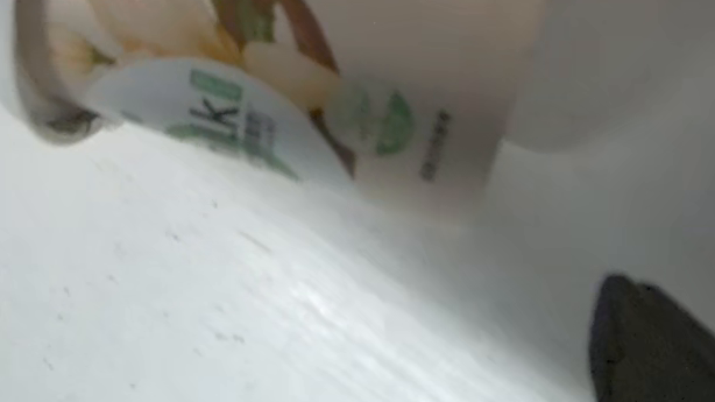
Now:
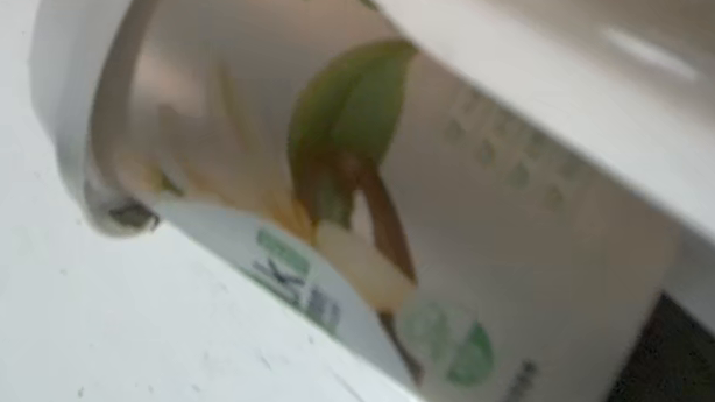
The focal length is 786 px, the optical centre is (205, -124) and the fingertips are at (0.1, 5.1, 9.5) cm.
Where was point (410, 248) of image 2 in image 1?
[329, 43]
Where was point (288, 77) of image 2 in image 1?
out of view
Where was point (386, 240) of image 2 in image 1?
[307, 42]
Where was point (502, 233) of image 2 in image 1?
[405, 9]
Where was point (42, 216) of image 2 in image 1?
out of view
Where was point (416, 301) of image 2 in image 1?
[341, 89]
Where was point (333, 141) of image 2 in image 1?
out of view
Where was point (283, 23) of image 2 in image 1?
out of view
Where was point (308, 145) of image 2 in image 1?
out of view
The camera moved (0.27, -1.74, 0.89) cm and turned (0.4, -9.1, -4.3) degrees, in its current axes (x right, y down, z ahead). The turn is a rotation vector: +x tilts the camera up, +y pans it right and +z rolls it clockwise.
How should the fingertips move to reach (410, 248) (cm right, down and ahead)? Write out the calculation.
In image 1: (329, 43)
Lens distortion: small
Without the rotation = (329, 43) rotated by (-0.4, 9.1, 4.3) degrees = (448, 69)
Disparity in y = 69 - 248 = -179 px
Pixels from centre = 69 - (-124) = 193 px
Depth = (focal length * move down - pixels from centre * move ahead) / disparity = (786 * (-1.74) - 193 * 0.89) / (-179) = (-1367.64 - 171.77) / (-179) = -1539.41 / (-179) = 8.6 cm
Right of the camera: about 2.2 cm
Down from the camera: about 3.8 cm
Offset = (right, down, depth) - fingertips = (2.2, 3.8, 8.6) - (0.1, 5.1, 9.5) = (2.1, -1.3, -0.9) cm
Would closing now pinch that exact spot? maybe
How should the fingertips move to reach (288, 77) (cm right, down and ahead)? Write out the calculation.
In image 1: out of view, so can't triangulate
Estimated depth: about 9.0 cm
Right of the camera = (x - centre x) * depth / focal length = (288 - 205) * 9.0 / 786 = 1.0 cm
Down from the camera = (y - centre y) * depth / focal length = (77 - (-124)) * 9.0 / 786 = 2.3 cm
Offset = (right, down, depth) - fingertips = (1.0, 2.3, 9.0) - (0.1, 5.1, 9.5) = (0.9, -2.8, -0.5) cm
Would closing now pinch that exact spot? no
